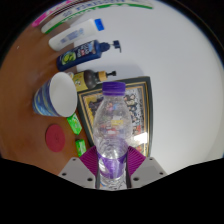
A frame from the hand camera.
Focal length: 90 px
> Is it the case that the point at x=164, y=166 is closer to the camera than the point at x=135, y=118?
no
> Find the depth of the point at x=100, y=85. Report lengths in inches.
It's about 13.5 inches away.
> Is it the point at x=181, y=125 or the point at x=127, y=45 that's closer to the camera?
The closer one is the point at x=127, y=45.
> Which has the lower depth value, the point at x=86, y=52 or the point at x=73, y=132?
Going with the point at x=86, y=52.
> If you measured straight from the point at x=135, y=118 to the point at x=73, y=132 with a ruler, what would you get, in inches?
Around 11.5 inches, point to point.
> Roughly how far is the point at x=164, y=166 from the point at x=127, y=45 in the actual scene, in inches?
Roughly 41.1 inches in a straight line.
